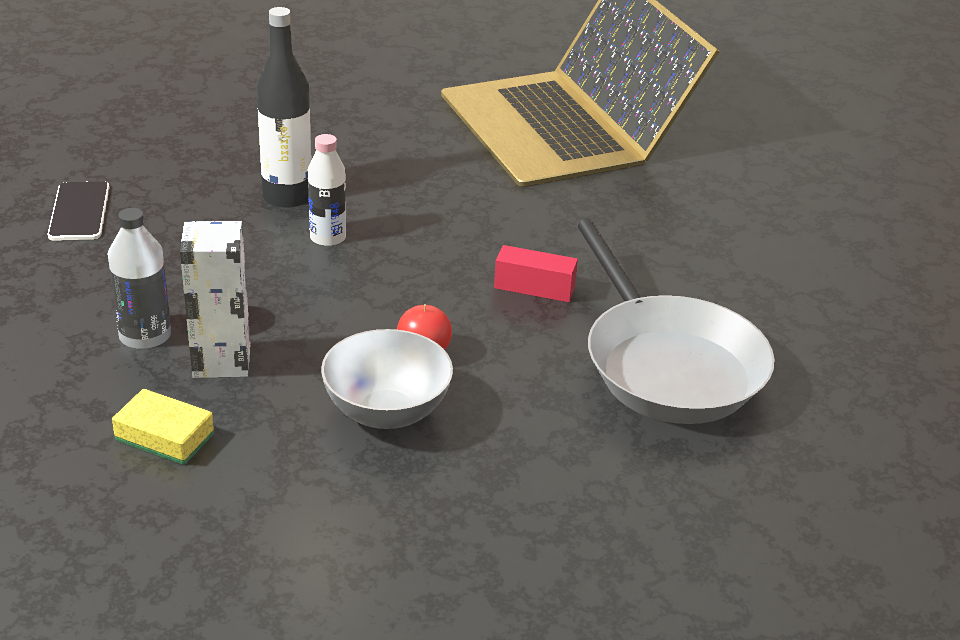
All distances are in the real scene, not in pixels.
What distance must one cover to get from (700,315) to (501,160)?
507 millimetres

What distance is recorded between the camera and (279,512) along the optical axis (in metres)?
1.60

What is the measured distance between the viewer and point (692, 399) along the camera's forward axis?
5.877 feet

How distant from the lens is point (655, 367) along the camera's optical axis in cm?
184.2

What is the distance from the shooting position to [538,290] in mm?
1962

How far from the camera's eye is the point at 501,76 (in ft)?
8.27

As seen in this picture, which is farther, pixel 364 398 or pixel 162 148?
pixel 162 148

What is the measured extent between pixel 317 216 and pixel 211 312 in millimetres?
339

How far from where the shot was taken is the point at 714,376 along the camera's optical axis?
6.010 feet

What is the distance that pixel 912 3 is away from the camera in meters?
2.87

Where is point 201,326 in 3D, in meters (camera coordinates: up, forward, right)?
(-0.008, 1.742, -0.346)

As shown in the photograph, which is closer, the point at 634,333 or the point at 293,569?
the point at 293,569

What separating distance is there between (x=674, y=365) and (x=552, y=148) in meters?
0.57

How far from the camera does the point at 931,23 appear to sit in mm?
2793

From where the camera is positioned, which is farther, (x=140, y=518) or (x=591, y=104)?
(x=591, y=104)

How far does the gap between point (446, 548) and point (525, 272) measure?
0.51 meters

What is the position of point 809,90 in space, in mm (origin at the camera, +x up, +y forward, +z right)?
(414, 2528, 594)
